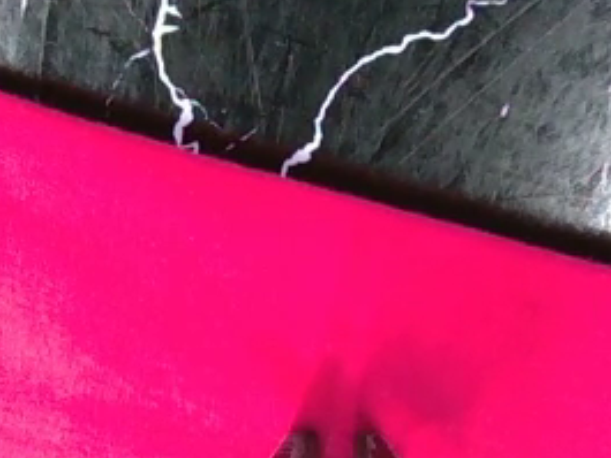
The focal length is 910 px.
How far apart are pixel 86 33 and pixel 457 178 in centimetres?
5.4

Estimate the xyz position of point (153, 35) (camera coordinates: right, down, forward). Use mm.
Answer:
(-20, -25, 122)

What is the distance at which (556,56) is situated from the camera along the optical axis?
0.124 m

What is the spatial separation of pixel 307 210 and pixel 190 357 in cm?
3.0

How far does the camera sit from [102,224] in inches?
5.06

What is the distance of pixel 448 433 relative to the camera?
0.143 metres

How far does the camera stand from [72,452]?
144mm

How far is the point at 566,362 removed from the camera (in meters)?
0.138

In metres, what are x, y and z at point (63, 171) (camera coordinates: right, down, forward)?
(-0.033, -0.007, 0.126)

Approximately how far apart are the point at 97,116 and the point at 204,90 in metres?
0.015

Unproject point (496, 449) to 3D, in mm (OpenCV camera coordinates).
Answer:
(31, 36, 144)

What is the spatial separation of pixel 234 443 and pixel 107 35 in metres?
0.064

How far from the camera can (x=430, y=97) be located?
0.126 meters

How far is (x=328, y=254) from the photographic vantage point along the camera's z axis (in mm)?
131

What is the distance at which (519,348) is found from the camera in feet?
0.449

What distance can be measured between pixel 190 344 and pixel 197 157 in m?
0.029

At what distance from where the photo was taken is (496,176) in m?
0.130

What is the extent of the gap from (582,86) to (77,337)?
0.266ft
